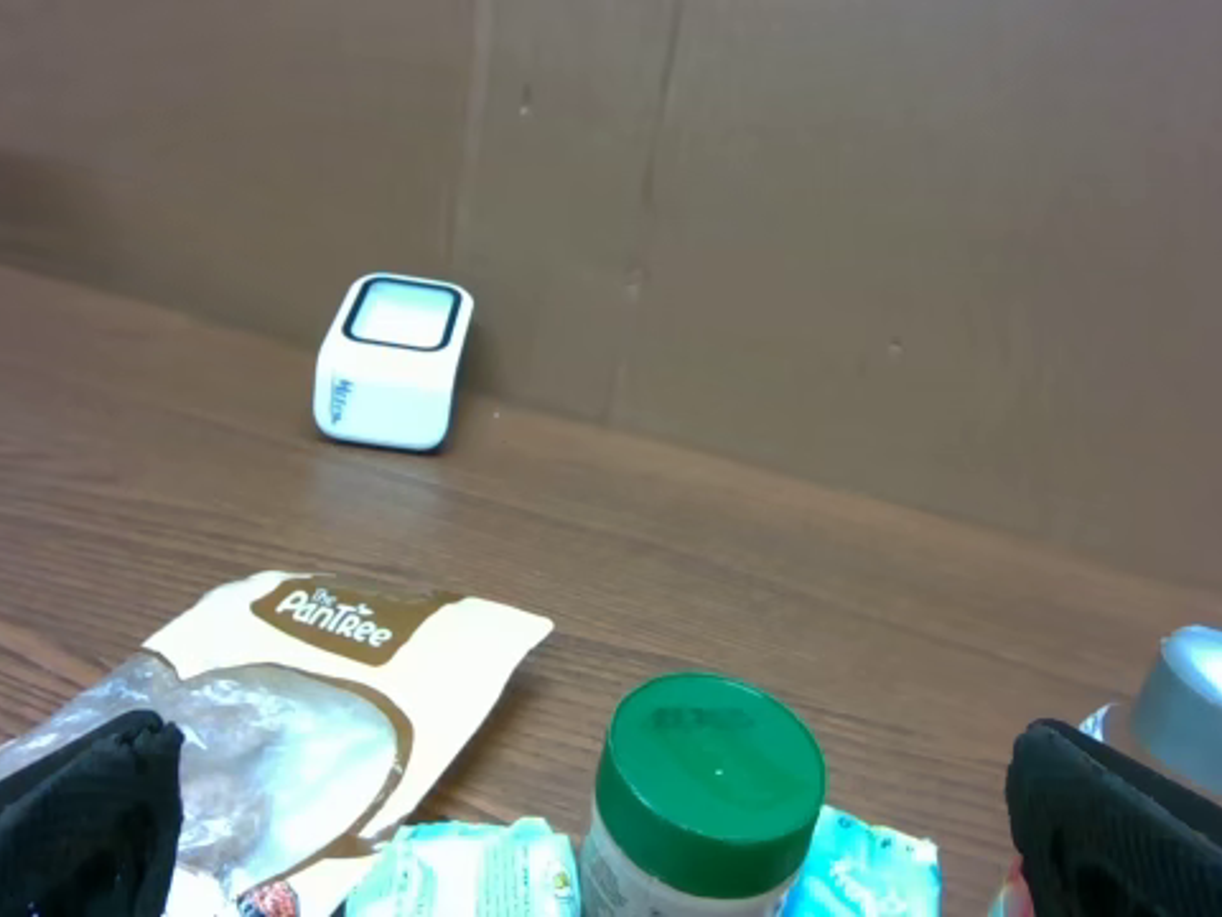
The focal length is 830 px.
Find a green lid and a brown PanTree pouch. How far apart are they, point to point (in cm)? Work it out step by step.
Green lid: at (709, 798), depth ≈ 22.4 cm
Brown PanTree pouch: at (324, 683), depth ≈ 30.8 cm
Gap in the image plane ≈ 13.4 cm
Depth gap = 30.8 - 22.4 = 8.4 cm
Distance = √(gap in the image plane² + depth gap²) = √(13.4² + 8.4²) = 15.8 cm
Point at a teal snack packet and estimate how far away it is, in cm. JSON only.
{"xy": [871, 877], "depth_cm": 27.5}
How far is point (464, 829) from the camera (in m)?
0.262
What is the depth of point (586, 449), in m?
0.608
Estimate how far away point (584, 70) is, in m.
0.565
